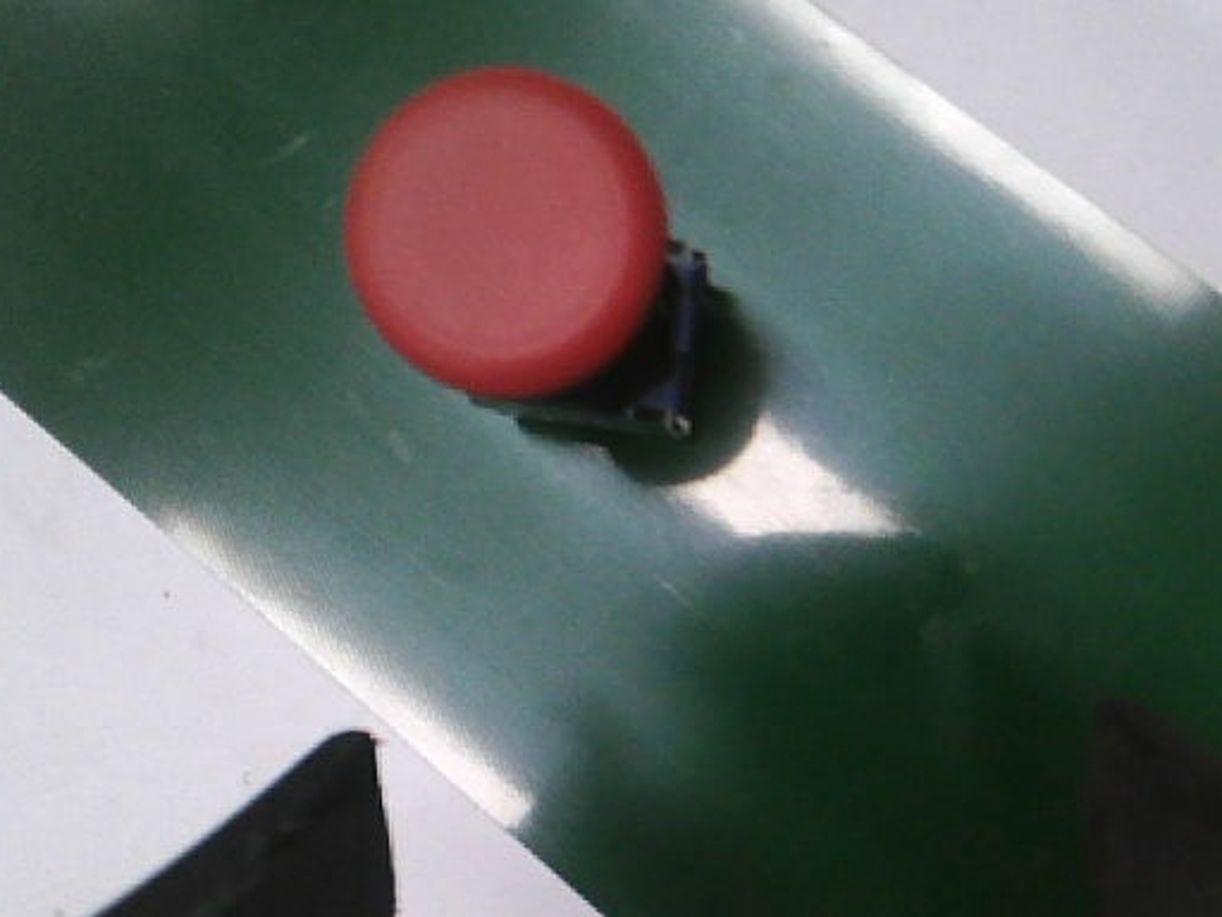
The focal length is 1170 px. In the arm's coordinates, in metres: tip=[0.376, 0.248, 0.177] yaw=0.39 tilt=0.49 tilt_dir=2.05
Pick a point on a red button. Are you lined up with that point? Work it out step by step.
Red button: at (507, 223)
Where the gripper would land: (776, 741)
Gap right in the image ~ -0.021 m
Gap up in the image ~ 0.056 m
Image right, in the arm's axes = (cos(yaw), sin(yaw)) = (cos(0.39), sin(0.39)) = (0.925, 0.380)
Image up, in the arm's axes = (-sin(yaw), cos(yaw)) = (-0.380, 0.925)
Move = gap right * image right + gap up * image up = -0.021 * (0.925, 0.380) + 0.056 * (-0.380, 0.925) = (-0.041, 0.044) m
Target = tip + move = (0.376, 0.248) + (-0.041, 0.044) = (0.335, 0.292) m
Length of the move = sqrt((-0.041)**2 + 0.044**2) = 0.060 m
Lined up (within 0.02 m)? 0.060 >= 0.02, so no
